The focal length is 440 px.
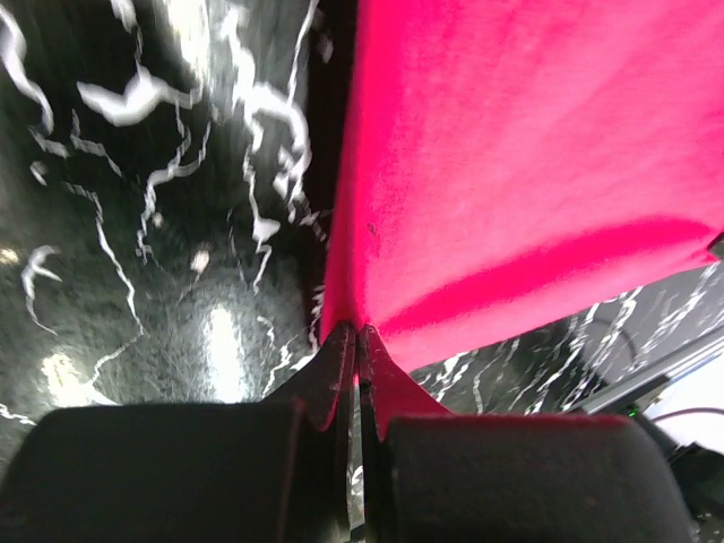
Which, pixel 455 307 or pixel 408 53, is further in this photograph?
pixel 455 307

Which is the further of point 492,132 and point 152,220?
point 492,132

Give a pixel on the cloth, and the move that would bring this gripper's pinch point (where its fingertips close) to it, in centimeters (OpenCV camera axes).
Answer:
[510,170], offset (5.3, -5.6, 0.4)

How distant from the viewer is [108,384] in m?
0.14

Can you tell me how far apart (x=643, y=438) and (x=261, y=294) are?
129 mm

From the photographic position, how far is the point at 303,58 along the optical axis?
110mm

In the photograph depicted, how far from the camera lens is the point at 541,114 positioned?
0.15 metres

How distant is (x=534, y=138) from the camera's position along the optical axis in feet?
0.49

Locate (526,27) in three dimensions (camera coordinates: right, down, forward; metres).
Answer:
(0.047, -0.071, 0.126)

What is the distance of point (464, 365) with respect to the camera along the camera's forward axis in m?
0.26

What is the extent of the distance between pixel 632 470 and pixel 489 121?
12.5cm

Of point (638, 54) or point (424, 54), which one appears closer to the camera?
point (424, 54)

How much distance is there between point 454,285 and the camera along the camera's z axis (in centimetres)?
17.1

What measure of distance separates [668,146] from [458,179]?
11.3 centimetres

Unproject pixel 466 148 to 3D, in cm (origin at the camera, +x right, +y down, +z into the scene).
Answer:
(3.3, -4.0, 14.0)

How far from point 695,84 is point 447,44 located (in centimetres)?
12.4

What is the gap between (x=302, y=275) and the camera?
0.501 ft

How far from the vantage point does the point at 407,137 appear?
127 mm
